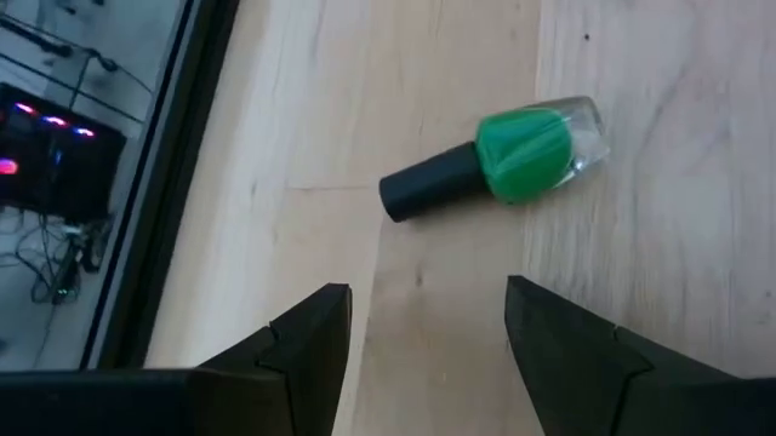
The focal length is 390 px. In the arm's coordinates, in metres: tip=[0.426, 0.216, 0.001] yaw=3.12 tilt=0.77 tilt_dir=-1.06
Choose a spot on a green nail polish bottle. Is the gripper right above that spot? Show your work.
Green nail polish bottle: at (495, 162)
Where the gripper would land: (433, 291)
Gap right in the picture ≈ 0.022 m
Gap up in the picture ≈ 0.029 m
Picture right, in the arm's axes = (cos(yaw), sin(yaw)) = (cos(3.12), sin(3.12)) = (-1.000, 0.022)
Picture up, in the arm's axes = (-sin(yaw), cos(yaw)) = (-0.022, -1.000)
Move = gap right * picture right + gap up * picture up = 0.022 * (-1.000, 0.022) + 0.029 * (-0.022, -1.000) = (-0.023, -0.029) m
New position = tip + move = (0.426, 0.216) + (-0.023, -0.029) = (0.403, 0.187) m
Length of the move = sqrt((-0.023)^2 + (-0.029)^2) = 0.037 m
Lined up (within 0.02 m)? 0.037 >= 0.02, so no
